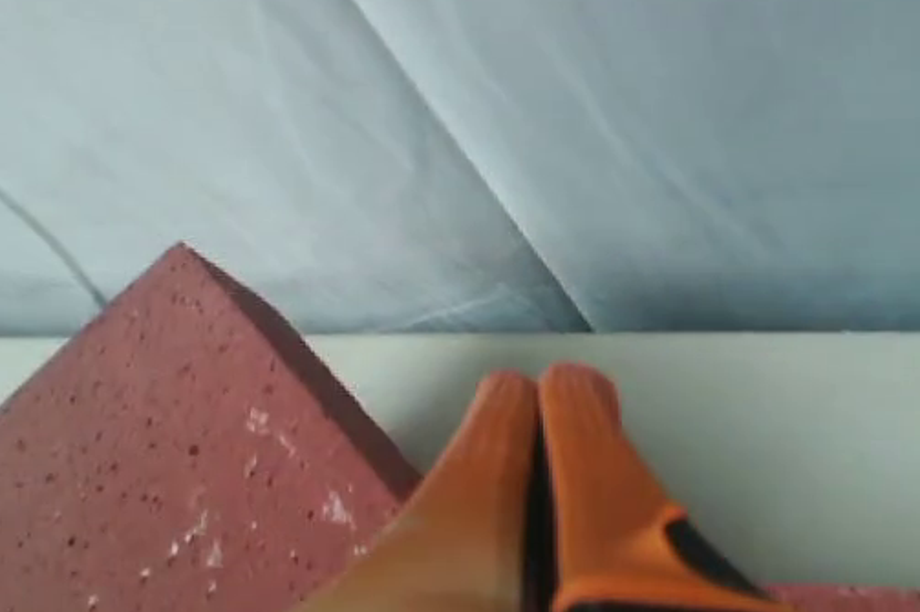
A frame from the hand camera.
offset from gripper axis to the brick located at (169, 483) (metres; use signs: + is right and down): [-0.09, 0.07]
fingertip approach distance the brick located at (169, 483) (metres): 0.08
